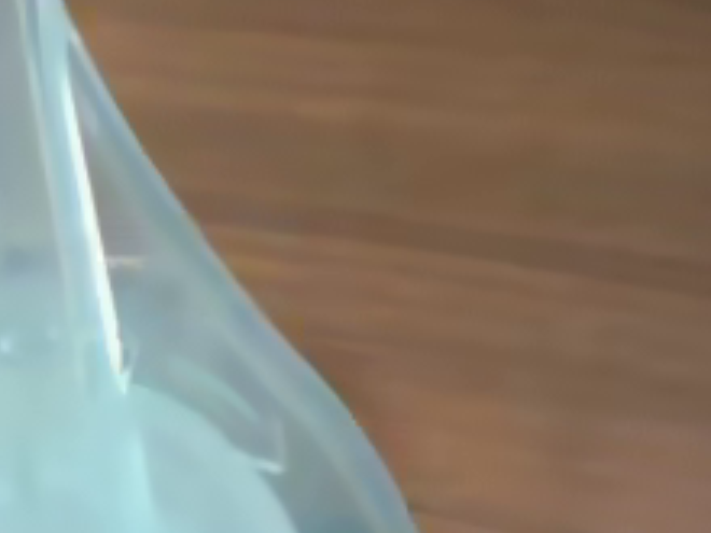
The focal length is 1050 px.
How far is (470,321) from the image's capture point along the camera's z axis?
0.428 metres

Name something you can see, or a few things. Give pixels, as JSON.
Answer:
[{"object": "clear plastic bottle", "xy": [30, 398]}]

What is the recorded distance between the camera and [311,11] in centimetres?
46.9

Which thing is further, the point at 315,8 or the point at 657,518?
the point at 315,8

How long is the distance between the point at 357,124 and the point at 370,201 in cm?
3.6

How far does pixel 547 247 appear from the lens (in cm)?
44.1

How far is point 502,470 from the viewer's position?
41.1cm

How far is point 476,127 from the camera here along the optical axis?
0.456 m

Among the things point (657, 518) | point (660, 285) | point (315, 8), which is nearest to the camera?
point (657, 518)

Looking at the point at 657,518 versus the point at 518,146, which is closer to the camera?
the point at 657,518

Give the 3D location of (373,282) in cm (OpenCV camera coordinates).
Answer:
(0.5, 0.6, 43.0)

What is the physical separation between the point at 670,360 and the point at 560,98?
113 millimetres

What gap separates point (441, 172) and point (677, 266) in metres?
0.093

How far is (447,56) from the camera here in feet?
1.530

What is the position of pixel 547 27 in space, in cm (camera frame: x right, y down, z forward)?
(7.9, -10.3, 47.5)

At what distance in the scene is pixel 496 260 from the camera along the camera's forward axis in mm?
438

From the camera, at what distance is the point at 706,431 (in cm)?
42.3

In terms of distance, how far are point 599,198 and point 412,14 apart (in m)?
0.110
